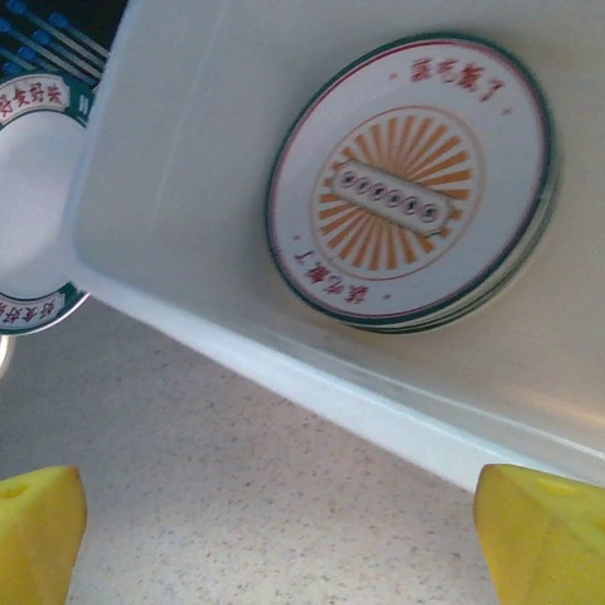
Q: Please state the horizontal and vertical adjustment that aligns the gripper's axis with the plate @ (8, 156). Reply in plain English.
A: Adjust 201 mm left and 11 mm up.
Q: How much left-right adjustment before the fingers are lined up with the plastic bin @ (551, 378)? Reply in plain English.
A: 152 mm right.
Q: I want to know how far the plastic bin @ (551, 378) is from the camera. Reply in plain English.
A: About 270 mm from the camera.
Q: Question for the scene: gripper goes 170 mm ahead in its facing direction — is the plate @ (8, 156) still beyond it?
A: yep
